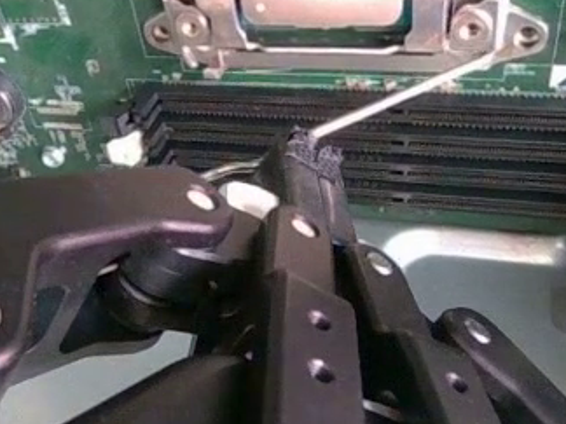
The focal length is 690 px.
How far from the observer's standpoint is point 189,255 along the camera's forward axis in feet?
0.355

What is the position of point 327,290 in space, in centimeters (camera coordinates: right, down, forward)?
(0.7, 1.2, 10.9)

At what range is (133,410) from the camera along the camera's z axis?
0.073 meters

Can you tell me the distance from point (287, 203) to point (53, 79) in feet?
0.368

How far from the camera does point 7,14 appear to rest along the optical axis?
0.198m

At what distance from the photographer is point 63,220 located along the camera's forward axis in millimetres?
93

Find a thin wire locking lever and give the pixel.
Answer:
(421, 88)

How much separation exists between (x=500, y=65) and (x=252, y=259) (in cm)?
9.1

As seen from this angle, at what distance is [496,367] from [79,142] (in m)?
0.160

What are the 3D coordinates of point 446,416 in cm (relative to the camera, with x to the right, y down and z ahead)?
(2.0, 2.5, 8.5)

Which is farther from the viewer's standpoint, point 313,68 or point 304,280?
point 313,68

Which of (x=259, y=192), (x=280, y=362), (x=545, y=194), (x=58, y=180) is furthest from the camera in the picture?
(x=545, y=194)

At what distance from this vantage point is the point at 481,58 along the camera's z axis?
16.9 cm

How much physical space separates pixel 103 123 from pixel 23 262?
0.391 feet

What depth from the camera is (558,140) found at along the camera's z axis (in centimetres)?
18.0

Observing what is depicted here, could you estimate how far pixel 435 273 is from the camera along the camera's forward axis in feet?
0.681

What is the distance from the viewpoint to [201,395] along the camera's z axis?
8.0 cm

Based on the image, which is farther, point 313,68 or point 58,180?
point 313,68
